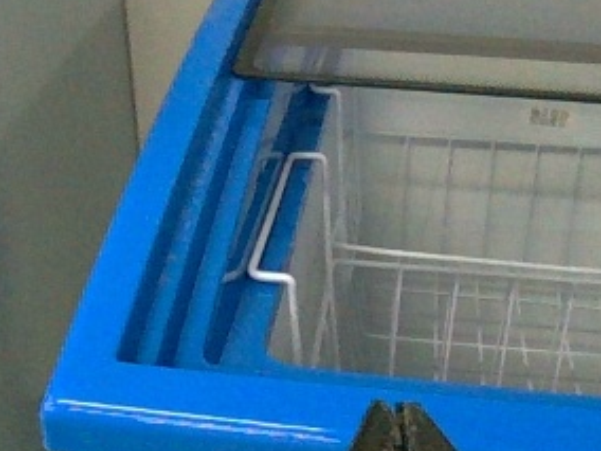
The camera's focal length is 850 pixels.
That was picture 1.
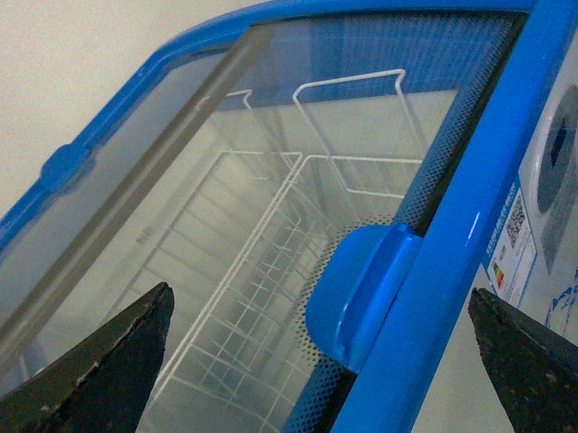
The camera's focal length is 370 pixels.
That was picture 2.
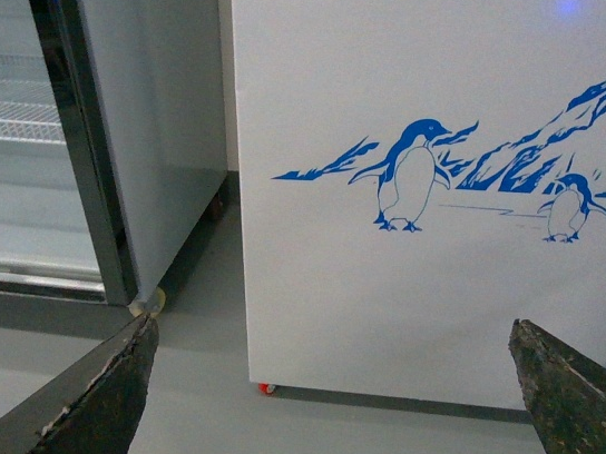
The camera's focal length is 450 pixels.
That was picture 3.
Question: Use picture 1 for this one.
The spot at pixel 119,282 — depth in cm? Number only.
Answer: 33.0

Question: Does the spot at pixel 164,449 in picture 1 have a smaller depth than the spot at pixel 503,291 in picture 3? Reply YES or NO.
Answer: YES.

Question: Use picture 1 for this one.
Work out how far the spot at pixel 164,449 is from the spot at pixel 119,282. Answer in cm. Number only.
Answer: 7.4

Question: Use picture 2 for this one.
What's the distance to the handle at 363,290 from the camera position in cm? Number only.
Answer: 17.2

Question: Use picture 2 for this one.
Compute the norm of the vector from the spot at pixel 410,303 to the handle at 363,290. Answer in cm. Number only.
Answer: 2.2

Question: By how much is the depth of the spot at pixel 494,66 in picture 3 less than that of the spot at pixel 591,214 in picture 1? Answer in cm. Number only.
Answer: 38.4

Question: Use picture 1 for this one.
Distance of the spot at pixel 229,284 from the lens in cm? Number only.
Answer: 38.3

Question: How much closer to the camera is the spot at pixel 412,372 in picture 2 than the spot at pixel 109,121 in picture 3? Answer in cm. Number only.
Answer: 41.6

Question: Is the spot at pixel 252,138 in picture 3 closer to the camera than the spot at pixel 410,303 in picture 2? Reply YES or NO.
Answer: NO.

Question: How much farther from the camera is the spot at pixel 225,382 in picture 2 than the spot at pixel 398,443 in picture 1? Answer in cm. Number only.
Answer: 45.9

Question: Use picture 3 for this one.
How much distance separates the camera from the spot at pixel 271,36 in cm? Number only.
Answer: 39.6

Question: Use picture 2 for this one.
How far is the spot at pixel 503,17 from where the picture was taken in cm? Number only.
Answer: 25.7

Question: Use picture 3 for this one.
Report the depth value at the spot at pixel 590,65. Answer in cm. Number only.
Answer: 38.5

